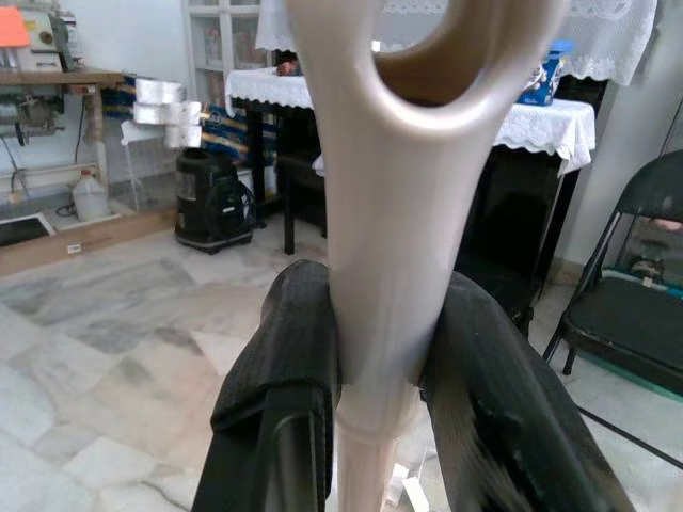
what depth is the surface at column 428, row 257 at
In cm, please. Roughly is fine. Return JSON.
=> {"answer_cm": 7}
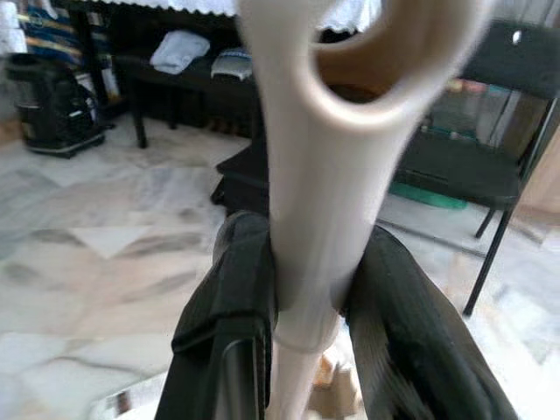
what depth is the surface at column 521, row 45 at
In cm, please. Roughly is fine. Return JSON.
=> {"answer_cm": 97}
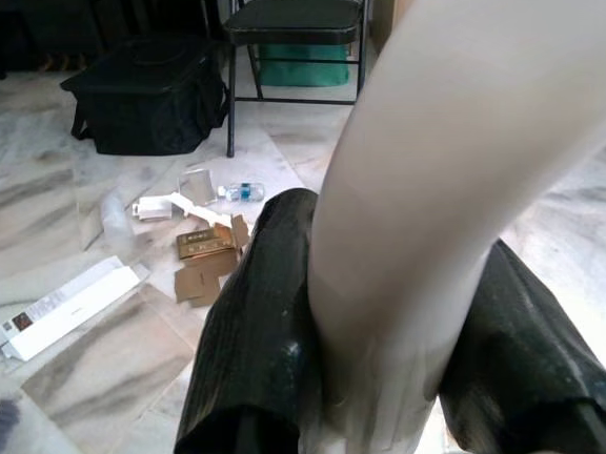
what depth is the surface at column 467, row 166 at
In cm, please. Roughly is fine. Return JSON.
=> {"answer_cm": 6}
